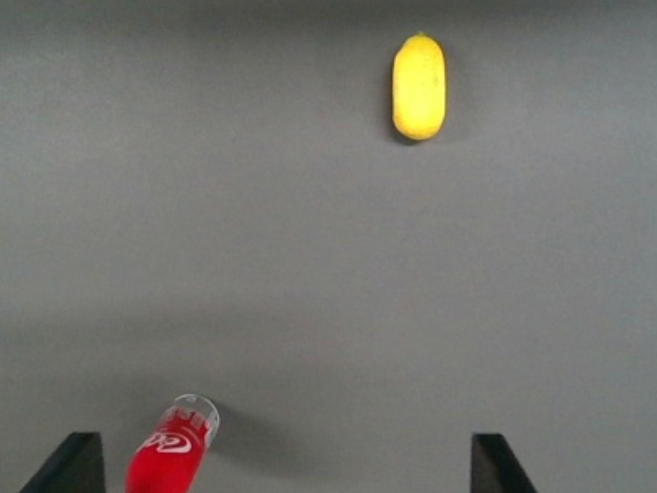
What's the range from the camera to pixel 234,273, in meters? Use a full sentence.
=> The distance between the lens and pixel 234,273 is 0.589 meters.
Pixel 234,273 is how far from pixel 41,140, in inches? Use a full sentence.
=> From pixel 41,140 to pixel 234,273 it is 8.2 inches.
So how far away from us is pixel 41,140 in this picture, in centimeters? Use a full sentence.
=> Seen from the camera, pixel 41,140 lies at a depth of 57.2 centimeters.
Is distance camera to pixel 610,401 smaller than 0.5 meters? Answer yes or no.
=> no
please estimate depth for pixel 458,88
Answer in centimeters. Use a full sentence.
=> Measured from the camera, pixel 458,88 is 55.7 centimeters away.
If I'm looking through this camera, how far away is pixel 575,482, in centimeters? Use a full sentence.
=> From the lens, pixel 575,482 is about 62.0 centimeters away.
